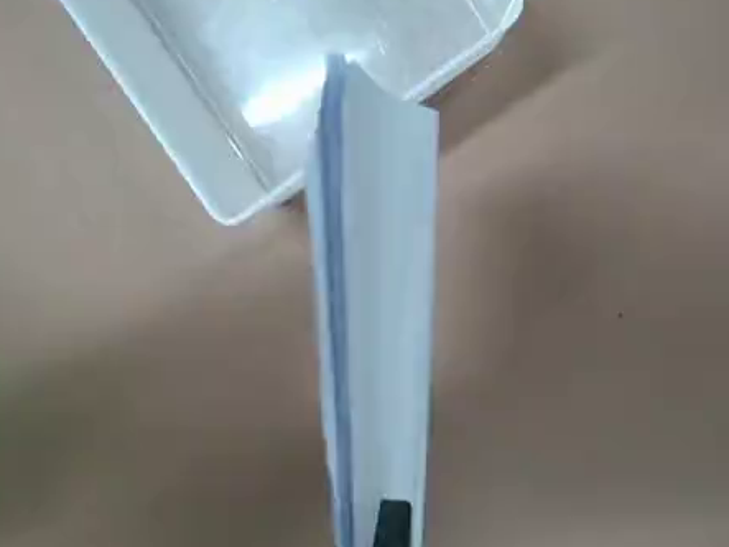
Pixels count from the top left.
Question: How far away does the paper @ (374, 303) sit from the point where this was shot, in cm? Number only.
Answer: 14.0

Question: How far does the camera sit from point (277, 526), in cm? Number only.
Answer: 57.4

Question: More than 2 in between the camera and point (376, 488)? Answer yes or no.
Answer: Yes.

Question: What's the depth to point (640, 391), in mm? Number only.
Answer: 500

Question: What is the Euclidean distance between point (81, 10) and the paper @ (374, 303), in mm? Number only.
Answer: 396

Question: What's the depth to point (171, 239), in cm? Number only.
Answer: 55.3

